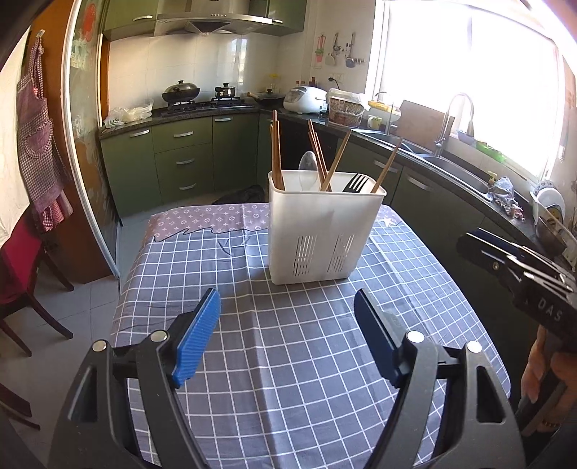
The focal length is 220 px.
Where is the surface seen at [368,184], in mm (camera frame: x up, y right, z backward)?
(74, 116, -296)

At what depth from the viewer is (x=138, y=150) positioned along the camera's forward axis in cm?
124.2

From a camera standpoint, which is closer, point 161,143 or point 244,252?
point 244,252

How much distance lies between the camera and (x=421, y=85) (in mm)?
1061

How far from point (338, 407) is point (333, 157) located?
115.6cm

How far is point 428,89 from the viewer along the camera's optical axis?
3.385ft

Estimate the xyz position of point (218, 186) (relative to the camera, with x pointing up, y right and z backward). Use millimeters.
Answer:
(431, -591, -1832)

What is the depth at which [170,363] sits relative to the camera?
6.0 cm

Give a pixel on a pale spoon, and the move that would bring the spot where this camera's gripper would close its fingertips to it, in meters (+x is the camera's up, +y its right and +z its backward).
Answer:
(308,162), offset (0.130, 0.029, -0.147)

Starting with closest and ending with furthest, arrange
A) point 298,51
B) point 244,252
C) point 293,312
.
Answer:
point 293,312 → point 244,252 → point 298,51

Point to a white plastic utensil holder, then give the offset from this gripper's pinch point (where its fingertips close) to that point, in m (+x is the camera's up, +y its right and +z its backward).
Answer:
[317, 231], offset (0.041, 0.039, -0.141)

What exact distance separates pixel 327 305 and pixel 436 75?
163.3 centimetres

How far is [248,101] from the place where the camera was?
1802mm

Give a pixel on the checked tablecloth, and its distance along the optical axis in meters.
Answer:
(289, 343), 0.256 meters

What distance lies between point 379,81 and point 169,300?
6.206 ft

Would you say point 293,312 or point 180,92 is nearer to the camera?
point 293,312

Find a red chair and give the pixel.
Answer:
(22,274)

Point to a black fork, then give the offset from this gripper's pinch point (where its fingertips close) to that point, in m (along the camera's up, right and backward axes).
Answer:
[355,182], offset (0.112, 0.100, -0.171)

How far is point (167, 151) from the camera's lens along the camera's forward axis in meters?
1.388

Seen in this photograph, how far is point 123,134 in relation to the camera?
110.7 centimetres

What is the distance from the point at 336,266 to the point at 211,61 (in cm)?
221.0

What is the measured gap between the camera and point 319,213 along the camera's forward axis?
9.98 inches
